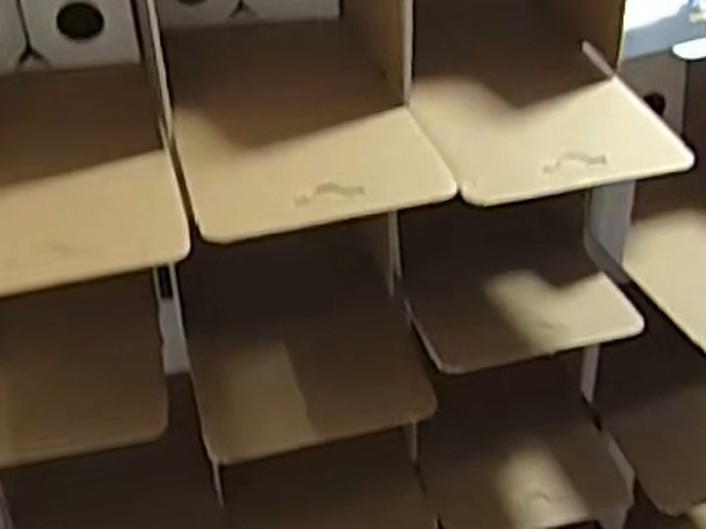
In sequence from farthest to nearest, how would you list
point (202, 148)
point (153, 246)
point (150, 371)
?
1. point (150, 371)
2. point (202, 148)
3. point (153, 246)

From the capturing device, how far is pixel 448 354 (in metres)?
0.552

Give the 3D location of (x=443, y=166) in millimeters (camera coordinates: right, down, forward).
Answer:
(43, -47, 481)

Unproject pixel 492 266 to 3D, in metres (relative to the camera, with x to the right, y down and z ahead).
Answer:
(0.084, 0.001, 0.606)

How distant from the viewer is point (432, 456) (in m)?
0.668

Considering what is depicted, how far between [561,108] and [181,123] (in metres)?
0.201

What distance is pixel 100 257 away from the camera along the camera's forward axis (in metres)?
0.442

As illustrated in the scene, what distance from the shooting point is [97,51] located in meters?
0.580

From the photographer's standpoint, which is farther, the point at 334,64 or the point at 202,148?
the point at 334,64

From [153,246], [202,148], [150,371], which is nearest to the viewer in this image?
[153,246]

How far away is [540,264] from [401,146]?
0.150m

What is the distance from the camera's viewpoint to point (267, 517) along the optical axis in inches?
24.94

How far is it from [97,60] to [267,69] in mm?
99

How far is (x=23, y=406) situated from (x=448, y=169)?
25.7 cm

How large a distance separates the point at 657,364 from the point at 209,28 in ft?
1.276

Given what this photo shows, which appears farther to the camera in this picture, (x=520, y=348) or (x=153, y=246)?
(x=520, y=348)

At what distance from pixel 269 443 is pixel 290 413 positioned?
21mm

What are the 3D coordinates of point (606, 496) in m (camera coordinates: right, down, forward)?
(0.162, 0.147, 0.648)

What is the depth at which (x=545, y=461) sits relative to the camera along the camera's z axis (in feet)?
2.173

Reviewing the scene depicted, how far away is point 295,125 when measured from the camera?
526 mm

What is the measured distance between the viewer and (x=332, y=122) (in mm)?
527

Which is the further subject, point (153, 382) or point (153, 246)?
point (153, 382)

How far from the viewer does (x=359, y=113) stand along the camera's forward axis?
53.2 centimetres
